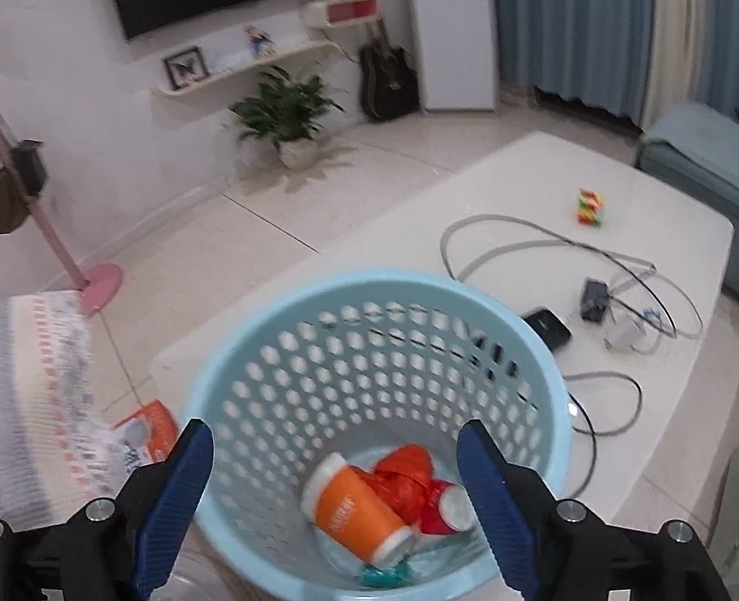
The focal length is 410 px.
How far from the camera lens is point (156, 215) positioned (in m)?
1.702

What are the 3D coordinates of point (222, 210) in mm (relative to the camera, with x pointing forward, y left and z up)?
(1736, 653, 412)

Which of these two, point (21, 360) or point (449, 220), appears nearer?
point (21, 360)

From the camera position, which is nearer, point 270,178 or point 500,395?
point 500,395

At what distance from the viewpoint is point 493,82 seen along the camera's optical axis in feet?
6.763

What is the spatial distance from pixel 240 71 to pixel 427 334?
1.717 meters

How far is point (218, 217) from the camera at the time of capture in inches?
66.63

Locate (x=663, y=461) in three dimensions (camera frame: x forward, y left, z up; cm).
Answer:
(72.3, -69.7, -35.6)

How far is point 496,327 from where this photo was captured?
299mm

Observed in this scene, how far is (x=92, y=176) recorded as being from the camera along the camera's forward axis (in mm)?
1406

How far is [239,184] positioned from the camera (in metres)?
1.878

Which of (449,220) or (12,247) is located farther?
(12,247)

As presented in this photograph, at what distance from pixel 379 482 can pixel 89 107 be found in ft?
5.685

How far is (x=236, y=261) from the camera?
145.0 cm

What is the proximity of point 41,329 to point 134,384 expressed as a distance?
0.970 m

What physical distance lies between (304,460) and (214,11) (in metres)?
1.817

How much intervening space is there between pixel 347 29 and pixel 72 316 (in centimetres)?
219.5

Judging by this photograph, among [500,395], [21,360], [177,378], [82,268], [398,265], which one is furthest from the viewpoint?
[82,268]

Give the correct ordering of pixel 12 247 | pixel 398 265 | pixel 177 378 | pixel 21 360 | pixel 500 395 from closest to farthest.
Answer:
1. pixel 21 360
2. pixel 500 395
3. pixel 177 378
4. pixel 398 265
5. pixel 12 247

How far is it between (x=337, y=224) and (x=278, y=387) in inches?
48.65

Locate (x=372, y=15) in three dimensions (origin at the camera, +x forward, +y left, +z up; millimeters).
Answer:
(1813, -47, 1518)

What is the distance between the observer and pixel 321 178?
181.6 cm

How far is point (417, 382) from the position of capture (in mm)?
401
